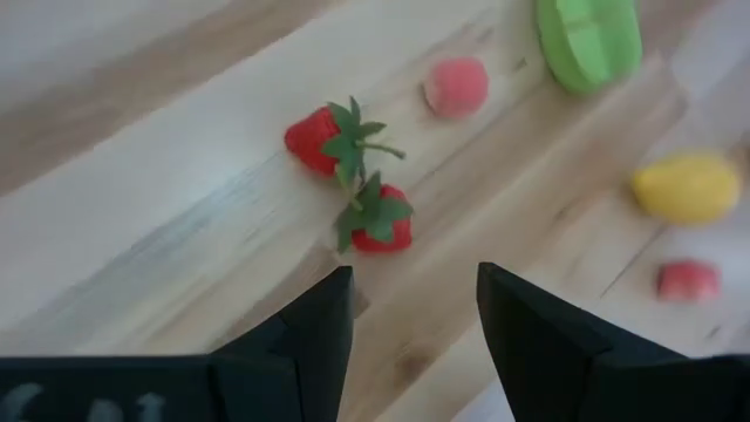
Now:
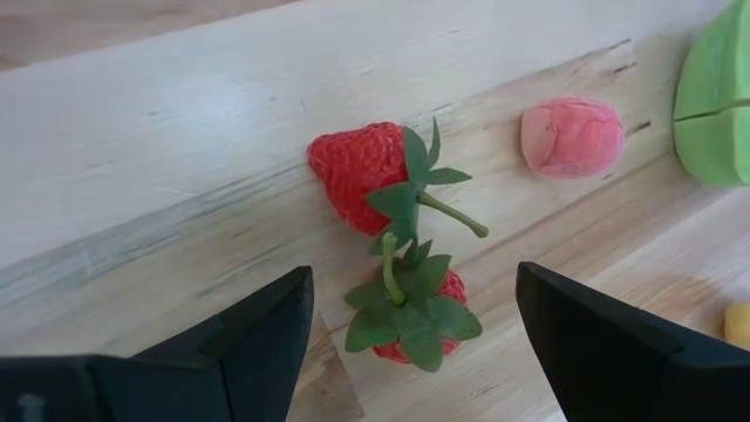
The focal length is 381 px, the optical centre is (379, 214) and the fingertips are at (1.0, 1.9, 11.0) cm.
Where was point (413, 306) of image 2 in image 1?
[370, 210]
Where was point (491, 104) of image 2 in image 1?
[403, 78]
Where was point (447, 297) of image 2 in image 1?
[388, 197]
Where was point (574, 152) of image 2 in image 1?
[456, 96]
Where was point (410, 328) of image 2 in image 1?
[371, 222]
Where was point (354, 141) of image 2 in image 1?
[307, 122]
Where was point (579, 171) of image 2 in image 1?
[466, 108]
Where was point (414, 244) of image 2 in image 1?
[362, 174]
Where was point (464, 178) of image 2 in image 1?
[381, 126]
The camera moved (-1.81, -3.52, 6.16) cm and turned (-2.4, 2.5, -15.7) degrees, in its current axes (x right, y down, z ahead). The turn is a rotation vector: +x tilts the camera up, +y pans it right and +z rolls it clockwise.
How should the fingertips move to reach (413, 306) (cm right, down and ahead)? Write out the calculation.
Same point in image 1: (370, 210)
Lens distortion: small
With the camera's turn undone = (370, 210) rotated by (2.4, -2.5, 15.7) degrees = (357, 190)
Shift in y = 190 - 306 = -116 px
Pixels from centre = 190 - 214 = -24 px
Depth = (focal length * move down - pixels from centre * move ahead) / shift = (381 * (-3.52) - (-24) * 6.16) / (-116) = (-1341.12 - (-147.84)) / (-116) = -1193.28 / (-116) = 10.3 cm
Right of the camera = (x - centre x) * depth / focal length = (413 - 379) * 10.3 / 381 = 0.9 cm
Down from the camera = (y - centre y) * depth / focal length = (306 - 214) * 10.3 / 381 = 2.5 cm
Offset = (right, down, depth) - fingertips = (0.9, 2.5, 10.3) - (1.0, 1.9, 11.0) = (-0.1, 0.6, -0.7) cm
Would the fingertips close on that exact spot? yes
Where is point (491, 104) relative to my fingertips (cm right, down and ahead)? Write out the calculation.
Same point in image 1: (403, 78)
Lens distortion: small
With the camera's turn undone = (403, 78) rotated by (2.4, -2.5, 15.7) degrees = (425, 70)
Shift in x = 425 - 491 = -66 px
Pixels from centre = 425 - 379 = 46 px
Depth = (focal length * move right - pixels from centre * move ahead) / shift = (381 * (-1.81) - 46 * 6.16) / (-66) = (-689.61 - 283.36) / (-66) = -972.97 / (-66) = 14.7 cm
Right of the camera = (x - centre x) * depth / focal length = (491 - 379) * 14.7 / 381 = 4.3 cm
Down from the camera = (y - centre y) * depth / focal length = (104 - 214) * 14.7 / 381 = -4.2 cm
Offset = (right, down, depth) - fingertips = (4.3, -4.2, 14.7) - (1.0, 1.9, 11.0) = (3.3, -6.1, 3.7) cm
Would the fingertips close on that exact spot? no
